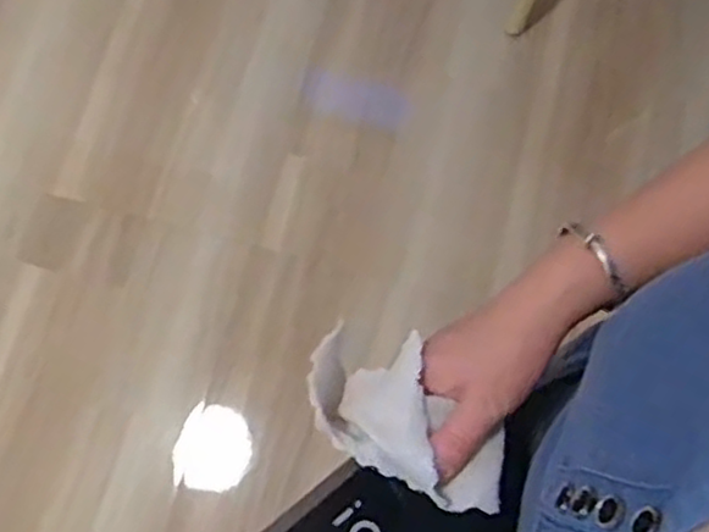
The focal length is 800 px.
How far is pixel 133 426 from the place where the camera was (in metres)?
1.44

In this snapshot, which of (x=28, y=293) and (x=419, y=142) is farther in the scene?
(x=419, y=142)

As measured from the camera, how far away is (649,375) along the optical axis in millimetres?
286

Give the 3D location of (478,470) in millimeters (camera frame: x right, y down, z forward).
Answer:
(64, 105, 408)

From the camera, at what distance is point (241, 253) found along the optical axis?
4.725ft

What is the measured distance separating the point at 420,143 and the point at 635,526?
5.888 ft

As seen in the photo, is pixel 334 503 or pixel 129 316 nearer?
pixel 334 503

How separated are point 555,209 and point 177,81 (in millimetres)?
999

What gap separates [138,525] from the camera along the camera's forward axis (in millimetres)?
1419

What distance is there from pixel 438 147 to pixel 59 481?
114.3cm

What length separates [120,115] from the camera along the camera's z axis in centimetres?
200.3

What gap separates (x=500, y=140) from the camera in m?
1.90

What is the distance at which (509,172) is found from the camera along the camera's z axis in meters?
1.94

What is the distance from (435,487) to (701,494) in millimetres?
183

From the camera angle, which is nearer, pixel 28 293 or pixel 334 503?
pixel 334 503

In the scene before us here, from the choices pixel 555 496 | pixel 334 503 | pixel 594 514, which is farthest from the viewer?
pixel 334 503

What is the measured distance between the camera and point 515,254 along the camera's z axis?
205.7cm

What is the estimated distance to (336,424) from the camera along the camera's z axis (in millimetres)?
426

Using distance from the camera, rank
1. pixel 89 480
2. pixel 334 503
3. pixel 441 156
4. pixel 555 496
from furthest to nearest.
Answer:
pixel 441 156 → pixel 89 480 → pixel 334 503 → pixel 555 496

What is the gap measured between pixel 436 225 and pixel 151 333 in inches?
34.72

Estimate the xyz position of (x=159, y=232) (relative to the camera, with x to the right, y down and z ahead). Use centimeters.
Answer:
(-36.0, -6.2, 148.0)

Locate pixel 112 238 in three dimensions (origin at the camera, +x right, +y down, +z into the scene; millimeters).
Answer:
(-436, -50, 1452)

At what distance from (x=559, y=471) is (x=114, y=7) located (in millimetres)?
1838
